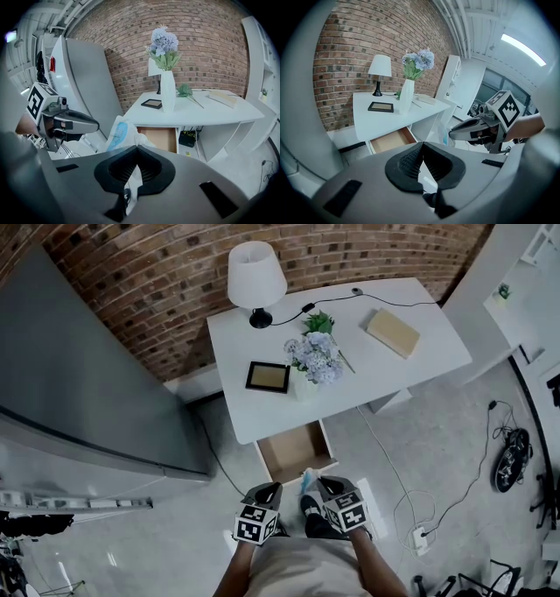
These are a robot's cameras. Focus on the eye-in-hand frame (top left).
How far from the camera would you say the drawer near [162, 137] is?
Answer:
Approximately 48.6 cm.
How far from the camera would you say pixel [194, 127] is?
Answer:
Approximately 83.3 cm.
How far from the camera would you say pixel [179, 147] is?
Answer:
Approximately 81.0 cm.
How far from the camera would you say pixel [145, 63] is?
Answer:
Approximately 66.0 cm.
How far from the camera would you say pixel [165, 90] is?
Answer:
Approximately 28.5 cm.
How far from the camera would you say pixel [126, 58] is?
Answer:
Approximately 66.9 cm.
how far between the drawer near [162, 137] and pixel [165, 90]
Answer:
Approximately 36.2 cm.
